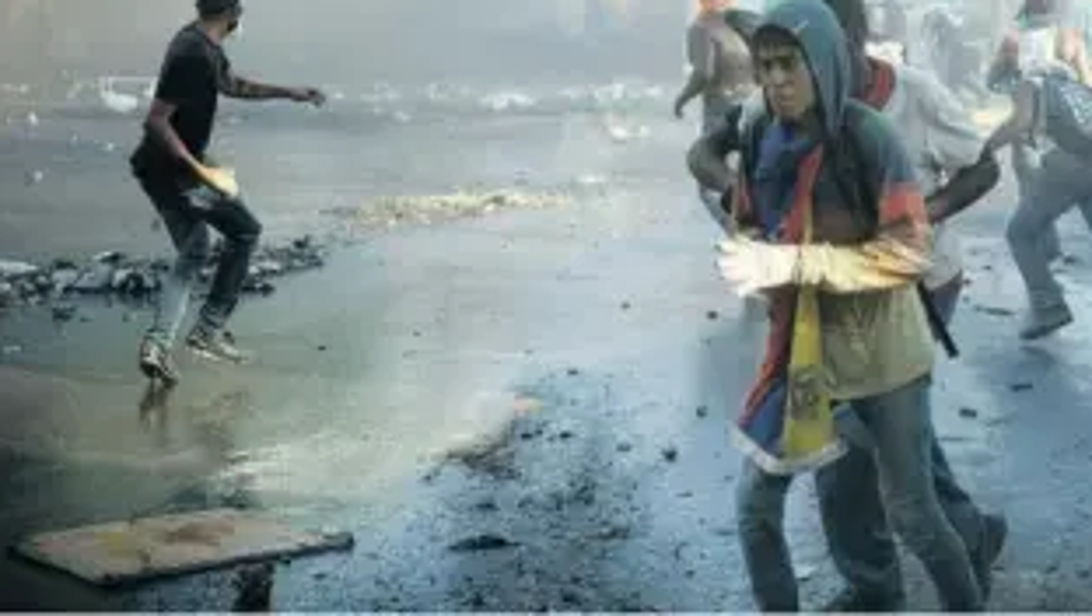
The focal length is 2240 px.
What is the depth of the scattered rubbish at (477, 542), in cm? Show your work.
Opposite edges: (448, 547), (512, 541)
Actual size ~ 19.4 cm
Apparent size = sqrt((512 - 448)**2 + (547 - 541)**2) = 64 px
Distance from the camera = focal length * actual size / apparent size = 2240 * 19.4 / 64 = 679.0 cm
